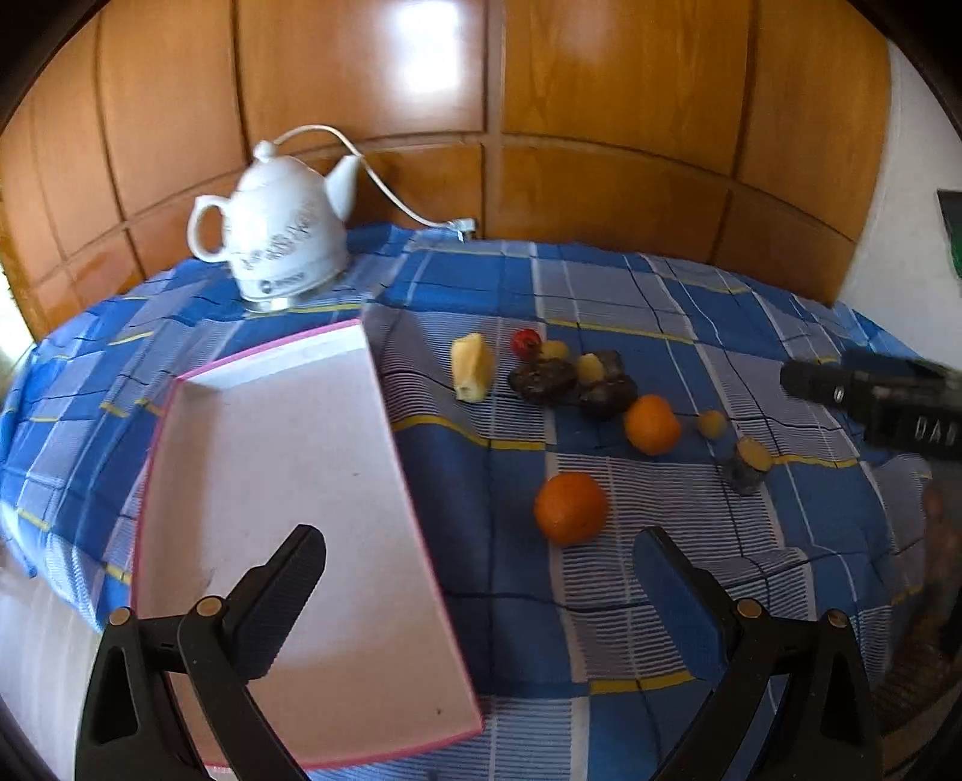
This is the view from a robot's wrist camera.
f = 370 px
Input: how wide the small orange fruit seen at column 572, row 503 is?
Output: 1.5 in.
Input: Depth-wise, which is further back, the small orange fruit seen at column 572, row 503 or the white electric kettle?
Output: The white electric kettle.
